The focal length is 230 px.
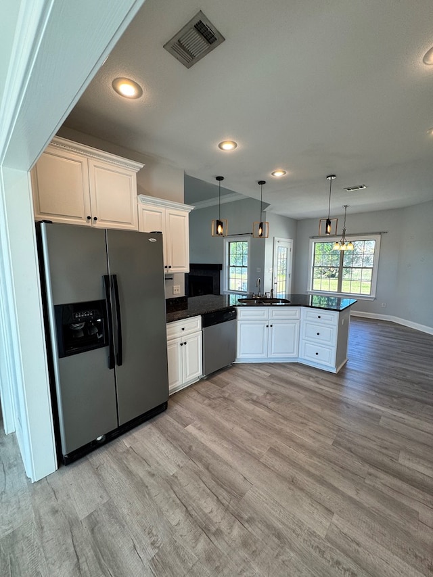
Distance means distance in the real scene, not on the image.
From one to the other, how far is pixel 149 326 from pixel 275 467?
1491 mm

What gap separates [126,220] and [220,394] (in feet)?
7.04

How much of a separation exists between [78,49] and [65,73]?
13cm

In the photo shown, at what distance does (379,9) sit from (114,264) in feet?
7.05

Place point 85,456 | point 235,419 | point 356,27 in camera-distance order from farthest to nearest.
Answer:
1. point 235,419
2. point 85,456
3. point 356,27

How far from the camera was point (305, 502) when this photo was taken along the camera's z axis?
4.92ft

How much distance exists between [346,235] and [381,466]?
589 centimetres

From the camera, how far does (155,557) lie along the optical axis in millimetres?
1221

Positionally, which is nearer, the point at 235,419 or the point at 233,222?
the point at 235,419

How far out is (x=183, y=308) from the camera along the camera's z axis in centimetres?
302

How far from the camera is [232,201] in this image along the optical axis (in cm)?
590

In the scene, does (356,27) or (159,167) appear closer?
(356,27)

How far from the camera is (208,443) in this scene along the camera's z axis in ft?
6.44

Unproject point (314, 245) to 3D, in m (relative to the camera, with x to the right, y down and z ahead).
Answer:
(2.94, -1.28, 7.05)

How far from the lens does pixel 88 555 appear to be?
1.22 metres

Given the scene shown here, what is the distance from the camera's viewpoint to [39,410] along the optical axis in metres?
1.63

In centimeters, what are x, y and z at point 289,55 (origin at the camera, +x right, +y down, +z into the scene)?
(45, -144, 145)

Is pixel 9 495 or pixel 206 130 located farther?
pixel 206 130

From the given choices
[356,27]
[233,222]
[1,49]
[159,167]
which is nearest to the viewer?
[1,49]

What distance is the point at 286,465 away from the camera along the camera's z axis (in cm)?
176

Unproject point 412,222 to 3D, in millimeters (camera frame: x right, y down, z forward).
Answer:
(4538, -1521, 5438)

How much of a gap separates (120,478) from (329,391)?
2.29 meters

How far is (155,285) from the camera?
7.06 feet
